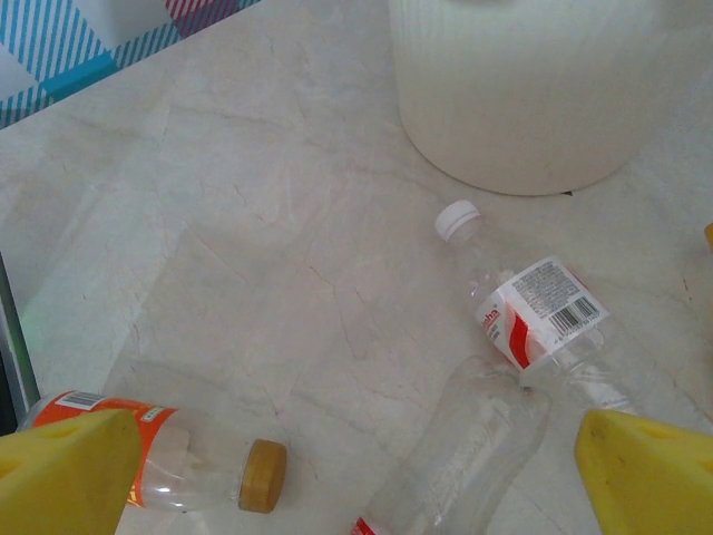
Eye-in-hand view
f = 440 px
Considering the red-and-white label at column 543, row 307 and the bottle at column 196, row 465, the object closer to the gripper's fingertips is the red-and-white label.
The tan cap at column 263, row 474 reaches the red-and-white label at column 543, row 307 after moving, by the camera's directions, 16.3 cm to the right, 9.7 cm up and 0.3 cm forward.
